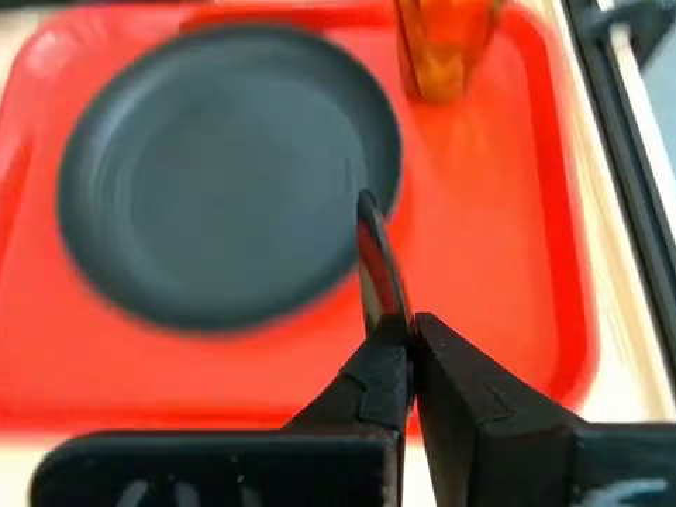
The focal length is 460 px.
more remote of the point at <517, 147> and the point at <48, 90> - The point at <48, 90>.
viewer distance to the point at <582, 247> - 302mm.
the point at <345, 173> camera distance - 349mm.
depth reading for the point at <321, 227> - 341mm.
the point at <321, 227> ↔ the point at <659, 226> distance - 242mm.
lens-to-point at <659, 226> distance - 309mm.
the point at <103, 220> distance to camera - 338mm.
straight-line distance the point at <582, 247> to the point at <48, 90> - 452mm.
